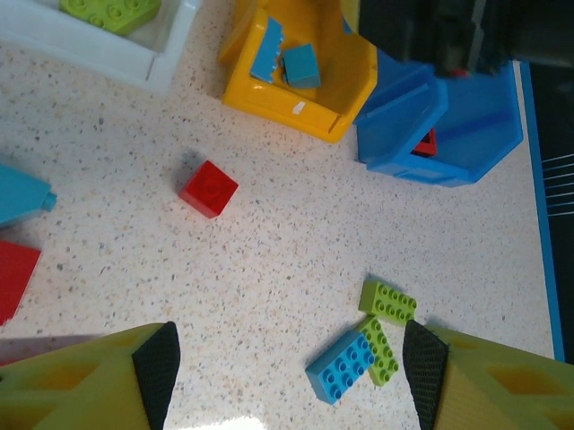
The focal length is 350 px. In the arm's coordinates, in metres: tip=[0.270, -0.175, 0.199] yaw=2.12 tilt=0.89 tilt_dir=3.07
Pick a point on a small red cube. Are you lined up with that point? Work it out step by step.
Small red cube: pixel (208, 188)
Where the gripper would land, going straight down: (137, 308)
Offset right in the picture ≈ 0.037 m
Offset up in the picture ≈ 0.087 m
Picture right, in the arm's axes = (cos(yaw), sin(yaw)) = (cos(2.12), sin(2.12)) = (-0.522, 0.853)
Picture up, in the arm's axes = (-sin(yaw), cos(yaw)) = (-0.853, -0.522)
Move = offset right × picture right + offset up × picture up = 0.037 × (-0.522, 0.853) + 0.087 × (-0.853, -0.522) = (-0.094, -0.014) m
Target = tip + move = (0.270, -0.175) + (-0.094, -0.014) = (0.176, -0.189) m
Distance to move = √((-0.094)² + (-0.014)²) = 0.095 m
Lined up (within 0.02 m)? 0.095 ≥ 0.02, so no
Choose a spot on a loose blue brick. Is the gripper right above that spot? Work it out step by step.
Loose blue brick: pixel (341, 367)
Where the gripper would land, going straight down: (137, 308)
Offset right in the picture ≈ 0.172 m
Offset up in the picture ≈ -0.055 m
Picture right, in the arm's axes = (cos(yaw), sin(yaw)) = (cos(2.12), sin(2.12)) = (-0.522, 0.853)
Picture up, in the arm's axes = (-sin(yaw), cos(yaw)) = (-0.853, -0.522)
Move = offset right × picture right + offset up × picture up = 0.172 × (-0.522, 0.853) + (-0.055) × (-0.853, -0.522) = (-0.043, 0.175) m
Target = tip + move = (0.270, -0.175) + (-0.043, 0.175) = (0.227, 0.000) m
Distance to move = √((-0.043)² + 0.175²) = 0.180 m
Lined up (within 0.02 m)? 0.180 ≥ 0.02, so no
